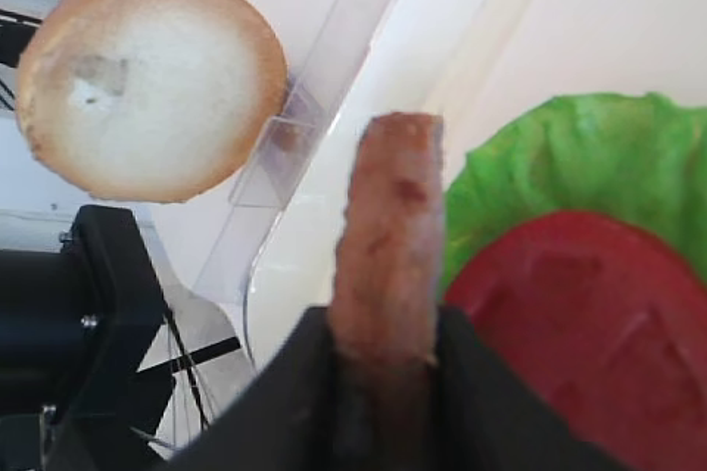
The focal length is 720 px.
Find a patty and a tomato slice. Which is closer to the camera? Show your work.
Patty: at (388, 231), depth ≈ 10.4 cm
Tomato slice: at (601, 348), depth ≈ 14.7 cm
Comparison: 10.4 < 14.7
Closer to the camera: patty
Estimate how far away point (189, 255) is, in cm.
36.2
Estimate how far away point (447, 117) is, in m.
0.237
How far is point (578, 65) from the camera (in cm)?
19.7
